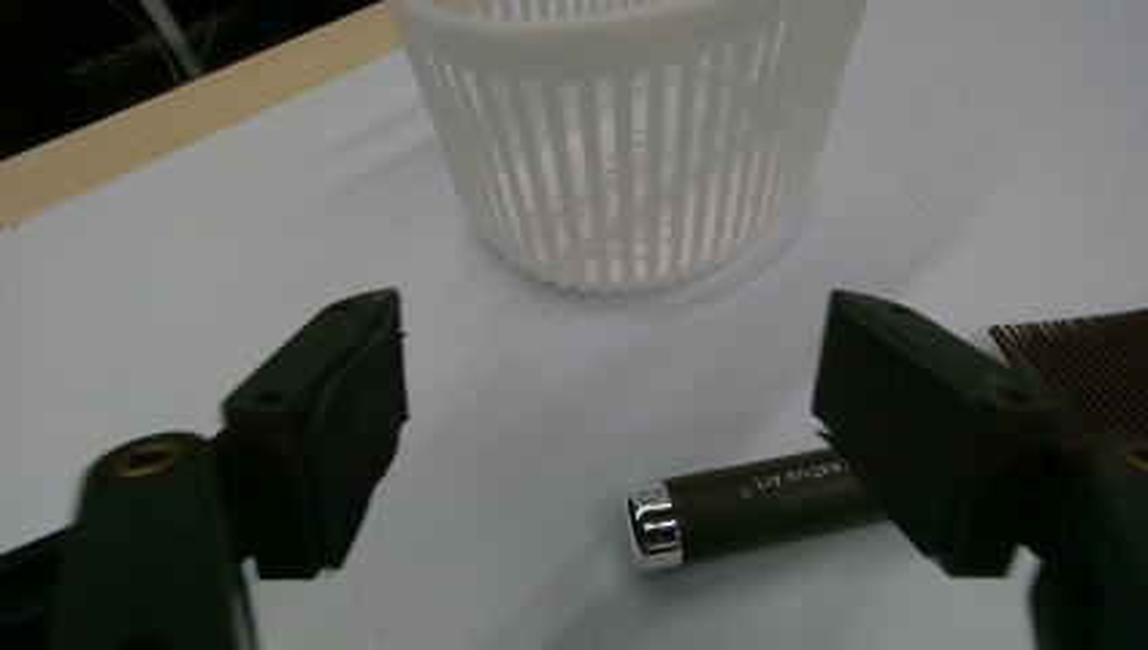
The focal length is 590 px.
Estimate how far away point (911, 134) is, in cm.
22.3
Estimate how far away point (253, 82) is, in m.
0.32
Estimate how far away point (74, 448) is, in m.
0.17
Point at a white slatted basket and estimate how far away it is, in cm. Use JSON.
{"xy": [632, 115], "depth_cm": 12.5}
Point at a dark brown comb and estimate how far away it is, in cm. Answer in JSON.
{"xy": [1087, 353], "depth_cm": 15.6}
